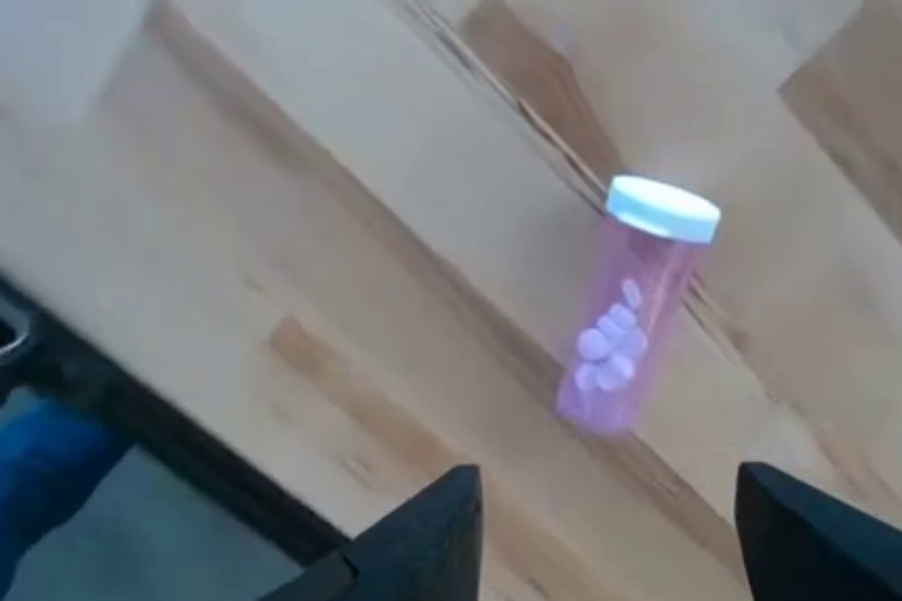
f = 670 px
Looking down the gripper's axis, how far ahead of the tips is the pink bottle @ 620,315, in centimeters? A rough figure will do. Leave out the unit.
8
